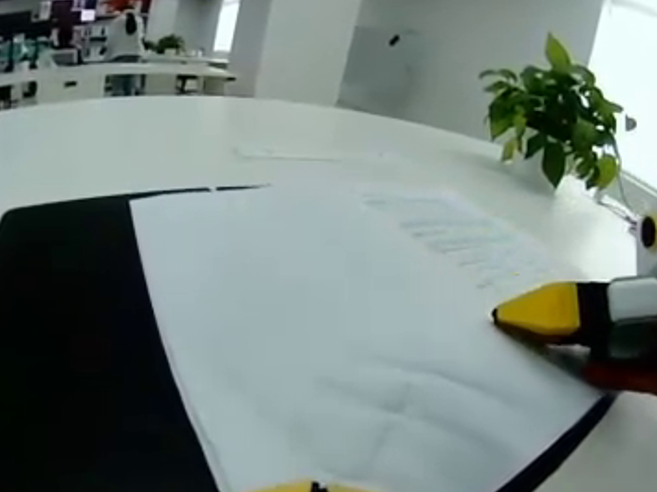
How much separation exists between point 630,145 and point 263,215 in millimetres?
2518

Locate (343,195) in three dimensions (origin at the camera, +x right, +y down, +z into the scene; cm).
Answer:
(1.4, -4.7, 36.0)

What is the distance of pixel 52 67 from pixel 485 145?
2.988 m

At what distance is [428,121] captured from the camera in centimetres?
299.3

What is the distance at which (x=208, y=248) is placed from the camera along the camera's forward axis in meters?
0.238

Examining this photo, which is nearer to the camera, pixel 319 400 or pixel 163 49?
pixel 319 400

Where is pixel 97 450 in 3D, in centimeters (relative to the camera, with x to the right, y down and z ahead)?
(-8.1, 6.8, 10.4)

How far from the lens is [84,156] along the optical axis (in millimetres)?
378

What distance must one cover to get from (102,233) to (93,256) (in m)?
0.030

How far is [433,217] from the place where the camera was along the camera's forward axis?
1.182 feet

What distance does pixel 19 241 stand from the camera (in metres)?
0.205

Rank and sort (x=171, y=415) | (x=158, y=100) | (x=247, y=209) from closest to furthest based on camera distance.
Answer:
1. (x=171, y=415)
2. (x=247, y=209)
3. (x=158, y=100)

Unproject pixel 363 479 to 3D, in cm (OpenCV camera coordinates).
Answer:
(1.3, 8.0, 11.7)

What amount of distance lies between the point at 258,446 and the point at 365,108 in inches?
144.63

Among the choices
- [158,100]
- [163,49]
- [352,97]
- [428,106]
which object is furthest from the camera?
[163,49]

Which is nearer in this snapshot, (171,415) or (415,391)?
(171,415)

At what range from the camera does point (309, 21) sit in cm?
255.8

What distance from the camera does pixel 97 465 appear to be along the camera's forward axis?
0.099 m

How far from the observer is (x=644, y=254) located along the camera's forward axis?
209 millimetres

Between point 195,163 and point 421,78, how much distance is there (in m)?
3.042

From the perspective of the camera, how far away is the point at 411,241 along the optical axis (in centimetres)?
29.8

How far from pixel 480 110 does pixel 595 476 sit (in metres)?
2.897

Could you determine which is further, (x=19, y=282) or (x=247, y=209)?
(x=247, y=209)
